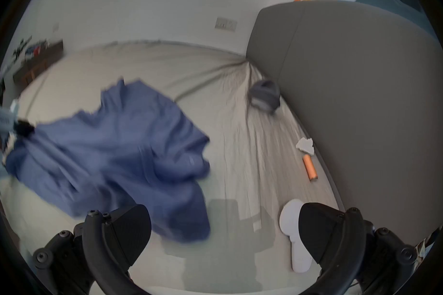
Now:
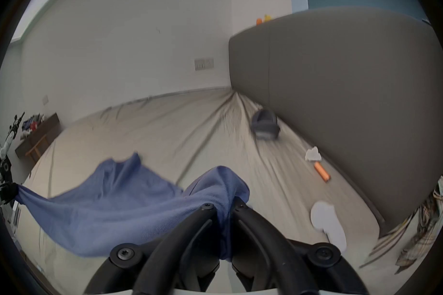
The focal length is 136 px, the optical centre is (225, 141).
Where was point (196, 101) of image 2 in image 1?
[204, 55]
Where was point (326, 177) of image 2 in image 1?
[312, 175]
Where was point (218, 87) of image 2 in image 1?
[232, 52]
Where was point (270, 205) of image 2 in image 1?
[236, 179]
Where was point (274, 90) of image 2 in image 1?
[287, 67]
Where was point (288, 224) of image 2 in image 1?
[249, 211]
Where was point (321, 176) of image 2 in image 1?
[307, 171]
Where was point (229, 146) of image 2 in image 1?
[217, 102]
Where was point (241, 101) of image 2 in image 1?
[250, 69]
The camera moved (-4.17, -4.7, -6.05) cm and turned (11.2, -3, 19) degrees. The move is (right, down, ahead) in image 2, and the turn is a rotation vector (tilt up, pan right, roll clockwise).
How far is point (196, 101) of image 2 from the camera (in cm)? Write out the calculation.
Match in image 1: (204, 55)
Lens distortion: too large to triangulate
Depth by eye ≈ 92.9 cm
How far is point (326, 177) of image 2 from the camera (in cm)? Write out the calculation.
Match in image 1: (312, 175)
Lens distortion: too large to triangulate
Depth by eye ≈ 31.3 cm
